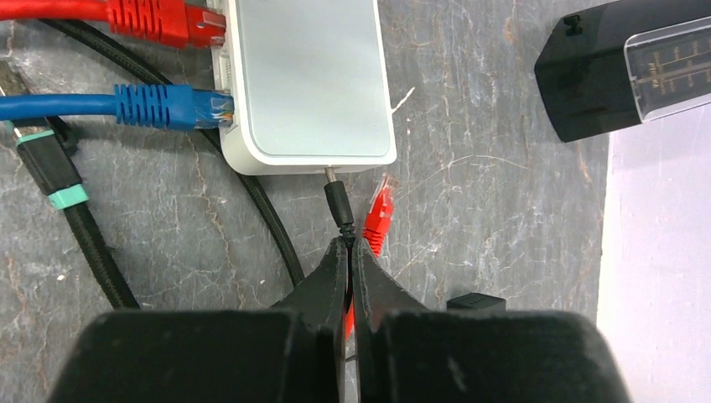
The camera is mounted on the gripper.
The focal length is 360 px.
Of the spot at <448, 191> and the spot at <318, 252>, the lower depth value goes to the spot at <318, 252>.
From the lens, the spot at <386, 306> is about 3 in away.
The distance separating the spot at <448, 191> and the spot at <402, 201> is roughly 2 in.
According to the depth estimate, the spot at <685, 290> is 16 in from the camera.
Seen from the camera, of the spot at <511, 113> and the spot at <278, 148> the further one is the spot at <511, 113>.
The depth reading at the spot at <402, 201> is 9 in.
